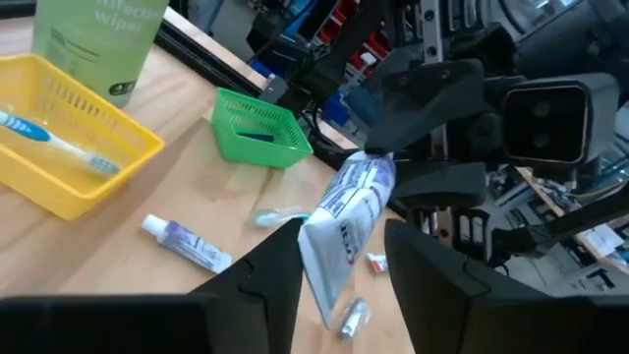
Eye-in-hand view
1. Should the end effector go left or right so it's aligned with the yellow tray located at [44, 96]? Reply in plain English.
With the gripper as reference, the yellow tray located at [44, 96] sits to the left.
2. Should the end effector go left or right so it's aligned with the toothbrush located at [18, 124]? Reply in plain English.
With the gripper as reference, the toothbrush located at [18, 124] sits to the left.
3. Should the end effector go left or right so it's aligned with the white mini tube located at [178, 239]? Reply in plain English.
With the gripper as reference, the white mini tube located at [178, 239] sits to the left.
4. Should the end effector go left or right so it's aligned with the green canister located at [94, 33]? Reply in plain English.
With the gripper as reference, the green canister located at [94, 33] sits to the left.
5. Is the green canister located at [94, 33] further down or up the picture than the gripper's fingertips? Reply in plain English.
In the picture, the green canister located at [94, 33] appears further up.
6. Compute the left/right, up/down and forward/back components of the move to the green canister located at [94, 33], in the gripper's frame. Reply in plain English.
In the end effector's own frame, reaching the green canister located at [94, 33] takes a move of 24.2 centimetres left, 8.6 centimetres up and 26.2 centimetres forward.
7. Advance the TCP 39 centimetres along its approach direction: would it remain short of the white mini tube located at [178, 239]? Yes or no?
No.
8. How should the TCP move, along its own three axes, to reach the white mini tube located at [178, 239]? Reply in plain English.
The hand-frame displacement from the fingertips to the white mini tube located at [178, 239] is 15.0 centimetres left, 11.0 centimetres down and 18.3 centimetres forward.
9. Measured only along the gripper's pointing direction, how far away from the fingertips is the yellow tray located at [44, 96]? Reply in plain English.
Moving straight along its axis, the tool tip reaches the level of the yellow tray located at [44, 96] after 24.2 centimetres.
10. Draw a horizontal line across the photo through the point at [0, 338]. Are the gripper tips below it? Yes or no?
No.
